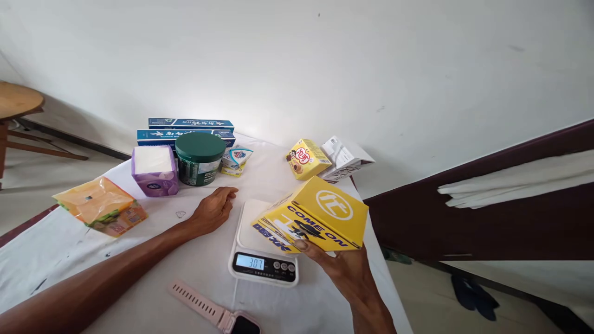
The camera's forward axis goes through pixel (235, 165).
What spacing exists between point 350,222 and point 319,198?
1.96 inches

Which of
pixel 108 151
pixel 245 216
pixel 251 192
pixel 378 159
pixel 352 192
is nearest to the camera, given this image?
pixel 245 216

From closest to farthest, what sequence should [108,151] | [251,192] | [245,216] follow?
1. [245,216]
2. [251,192]
3. [108,151]

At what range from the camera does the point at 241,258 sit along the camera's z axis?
0.277m

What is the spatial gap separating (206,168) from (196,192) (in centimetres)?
10.5

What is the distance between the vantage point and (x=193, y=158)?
0.285m

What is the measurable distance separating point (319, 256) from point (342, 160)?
1.150ft

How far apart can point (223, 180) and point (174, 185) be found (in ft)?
0.470

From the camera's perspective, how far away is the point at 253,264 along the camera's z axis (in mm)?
274

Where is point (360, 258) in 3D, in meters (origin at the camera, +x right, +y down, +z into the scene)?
(0.173, 0.172, 0.207)

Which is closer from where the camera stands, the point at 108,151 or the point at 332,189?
the point at 332,189

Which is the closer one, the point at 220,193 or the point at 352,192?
the point at 220,193

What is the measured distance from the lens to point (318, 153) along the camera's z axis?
0.457 m

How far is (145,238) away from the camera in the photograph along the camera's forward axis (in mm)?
275

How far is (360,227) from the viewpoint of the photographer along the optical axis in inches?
7.58

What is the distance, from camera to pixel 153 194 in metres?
0.338

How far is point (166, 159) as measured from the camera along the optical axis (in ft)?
0.965

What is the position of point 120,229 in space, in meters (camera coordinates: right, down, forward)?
(-0.198, 0.146, 0.254)

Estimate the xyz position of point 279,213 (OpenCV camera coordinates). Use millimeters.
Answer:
(66, 98, 228)

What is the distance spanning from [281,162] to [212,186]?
11.32 inches

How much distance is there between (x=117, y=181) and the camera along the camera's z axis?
0.340 metres

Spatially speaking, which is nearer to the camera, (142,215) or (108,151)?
(142,215)

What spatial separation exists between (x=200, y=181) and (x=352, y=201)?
30.4cm
